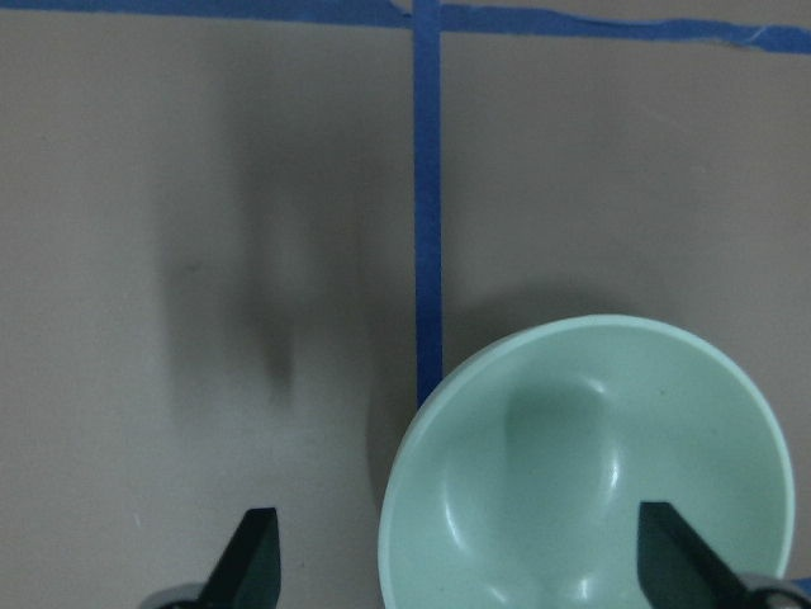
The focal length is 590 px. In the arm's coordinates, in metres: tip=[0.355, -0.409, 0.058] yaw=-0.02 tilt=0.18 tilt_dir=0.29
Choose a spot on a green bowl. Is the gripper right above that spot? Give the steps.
Green bowl: pixel (584, 418)
Where the gripper would land: (426, 468)
Gap right in the image ≈ 0.062 m
Gap up in the image ≈ 0.012 m
Image right, in the arm's axes = (cos(yaw), sin(yaw)) = (cos(-0.02), sin(-0.02)) = (1.000, -0.020)
Image up, in the arm's axes = (-sin(yaw), cos(yaw)) = (0.020, 1.000)
Move = gap right × image right + gap up × image up = 0.062 × (1.000, -0.020) + 0.012 × (0.020, 1.000) = (0.062, 0.011) m
Goal = tip + move = (0.355, -0.409) + (0.062, 0.011) = (0.417, -0.398) m
Distance to move = √(0.062² + 0.011²) = 0.063 m
Lined up (within 0.02 m)? 0.063 ≥ 0.02, so no
